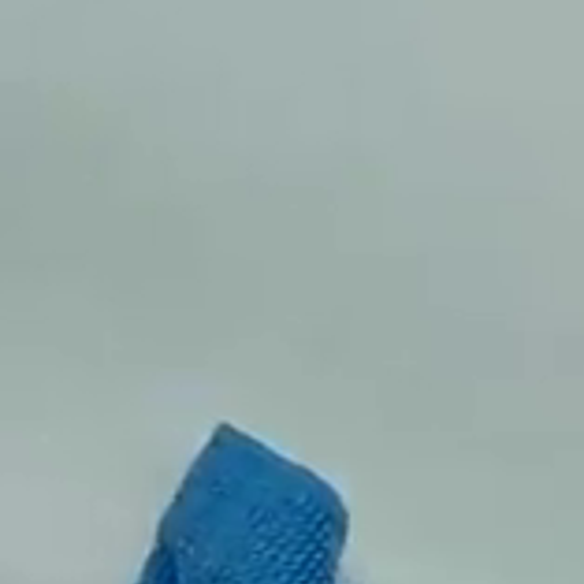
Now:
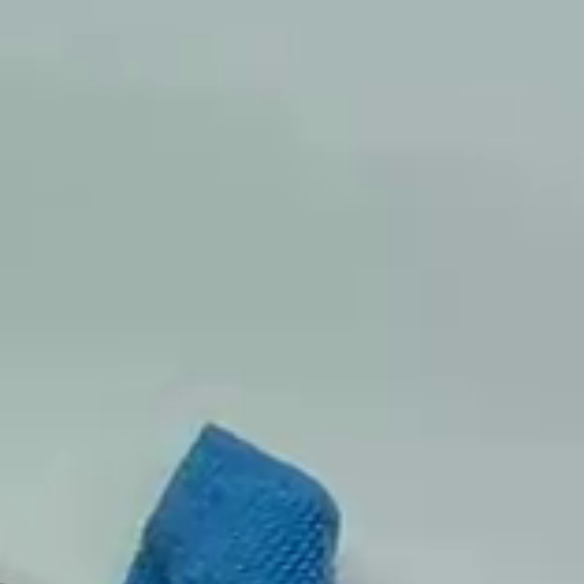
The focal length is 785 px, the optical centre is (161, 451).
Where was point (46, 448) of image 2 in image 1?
out of view
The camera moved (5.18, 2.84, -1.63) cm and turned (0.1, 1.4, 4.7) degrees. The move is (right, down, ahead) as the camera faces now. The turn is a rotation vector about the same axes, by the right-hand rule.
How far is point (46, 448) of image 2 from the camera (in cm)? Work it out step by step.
Same point in image 1: out of view, so can't triangulate
Depth by eye ≈ 15.8 cm
